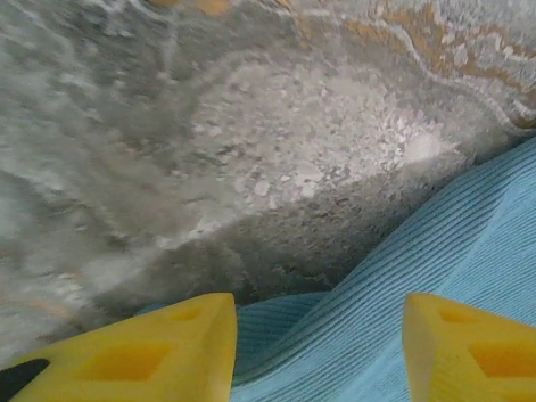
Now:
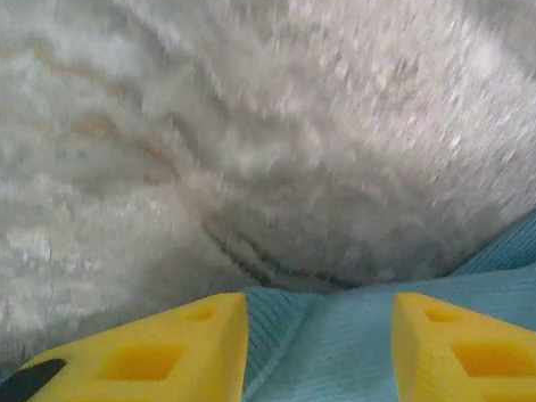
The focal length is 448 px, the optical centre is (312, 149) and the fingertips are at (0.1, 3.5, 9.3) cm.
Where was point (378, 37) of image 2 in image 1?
[302, 147]
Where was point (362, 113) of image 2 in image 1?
[288, 229]
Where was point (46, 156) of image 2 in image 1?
out of view
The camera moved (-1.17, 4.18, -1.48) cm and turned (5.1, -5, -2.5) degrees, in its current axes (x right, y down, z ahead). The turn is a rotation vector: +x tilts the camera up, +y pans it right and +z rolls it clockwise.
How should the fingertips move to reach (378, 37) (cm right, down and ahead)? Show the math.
Match in image 1: (302, 147)
Lens distortion: small
With the camera's turn undone = (302, 147) rotated by (-5.1, 5, 2.5) degrees = (340, 187)
Shift in y = 187 - 37 = 150 px
Pixels from centre = 187 - 149 = 38 px
Depth = (focal length × move down - pixels from centre × move ahead) / shift = (448 × 4.18 - 38 × (-1.48)) / 150 = (1872.64 - (-56.24)) / 150 = 1928.88 / 150 = 12.9 cm
Right of the camera = (x - centre x) × depth / focal length = (378 - 312) × 12.9 / 448 = 1.9 cm
Down from the camera = (y - centre y) × depth / focal length = (37 - 149) × 12.9 / 448 = -3.2 cm
From the fingertips = (right, down, depth) - fingertips = (1.9, -3.2, 12.9) - (0.1, 3.5, 9.3) = (1.8, -6.7, 3.6) cm
Between the fingers? no
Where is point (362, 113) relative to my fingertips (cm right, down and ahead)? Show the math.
Match in image 1: (288, 229)
Lens distortion: small
With the camera's turn undone = (288, 229) rotated by (-5.1, 5, 2.5) degrees = (323, 271)
Shift in y = 271 - 113 = 158 px
Pixels from centre = 271 - 149 = 122 px
Depth = (focal length × move down - pixels from centre × move ahead) / shift = (448 × 4.18 - 122 × (-1.48)) / 158 = (1872.64 - (-180.56)) / 158 = 2053.2 / 158 = 13.0 cm
Right of the camera = (x - centre x) × depth / focal length = (362 - 312) × 13.0 / 448 = 1.5 cm
Down from the camera = (y - centre y) × depth / focal length = (113 - 149) × 13.0 / 448 = -1.0 cm
From the fingertips = (right, down, depth) - fingertips = (1.5, -1.0, 13.0) - (0.1, 3.5, 9.3) = (1.4, -4.5, 3.7) cm
Between the fingers? no
